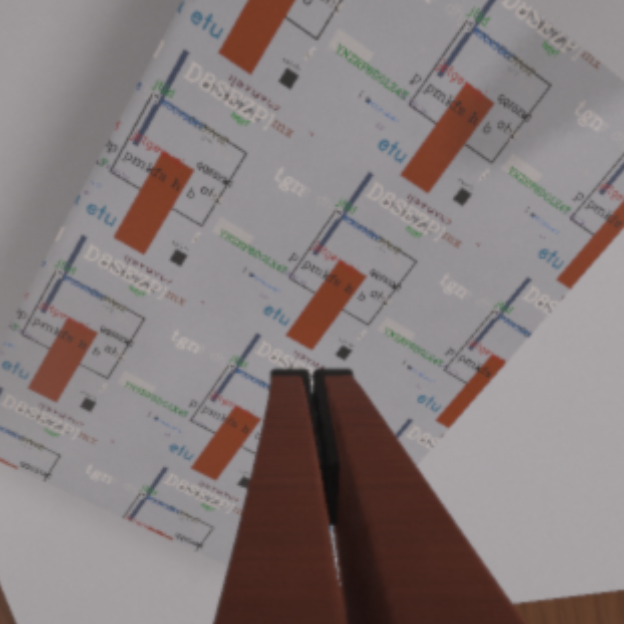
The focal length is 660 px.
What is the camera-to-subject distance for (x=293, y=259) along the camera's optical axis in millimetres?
203

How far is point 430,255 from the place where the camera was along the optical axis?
20.6cm

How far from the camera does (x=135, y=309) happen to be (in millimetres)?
206

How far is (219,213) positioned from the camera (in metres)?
0.195

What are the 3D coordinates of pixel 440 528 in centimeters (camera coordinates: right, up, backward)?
(1.7, -2.8, -8.7)

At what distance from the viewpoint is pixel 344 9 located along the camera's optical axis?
0.175 m

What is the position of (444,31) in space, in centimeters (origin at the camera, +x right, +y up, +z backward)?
(3.5, 7.5, -17.9)

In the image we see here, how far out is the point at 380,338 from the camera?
21.6cm

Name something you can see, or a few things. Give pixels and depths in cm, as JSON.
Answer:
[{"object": "book", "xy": [312, 205], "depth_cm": 19.6}]

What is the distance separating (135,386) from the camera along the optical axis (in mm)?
217

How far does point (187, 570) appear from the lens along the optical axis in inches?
11.05
